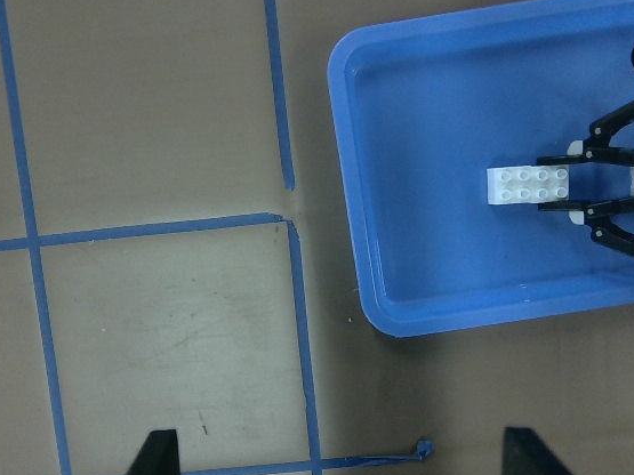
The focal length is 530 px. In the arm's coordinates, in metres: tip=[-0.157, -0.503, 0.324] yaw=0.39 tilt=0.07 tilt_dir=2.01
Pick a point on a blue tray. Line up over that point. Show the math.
Blue tray: pixel (444, 98)
Where the gripper would land: (320, 289)
Error right in the picture ≈ 0.114 m
Error up in the picture ≈ 0.170 m
Picture right, in the arm's axes = (cos(yaw), sin(yaw)) = (cos(0.39), sin(0.39)) = (0.925, 0.380)
Picture up, in the arm's axes = (-sin(yaw), cos(yaw)) = (-0.380, 0.925)
Move = error right * picture right + error up * picture up = 0.114 * (0.925, 0.380) + 0.170 * (-0.380, 0.925) = (0.041, 0.201) m
Goal = tip + move = (-0.157, -0.503) + (0.041, 0.201) = (-0.116, -0.302) m
Length of the move = sqrt(0.041^2 + 0.201^2) = 0.205 m
Lined up before moving (within 0.02 m)? 0.205 >= 0.02, so no
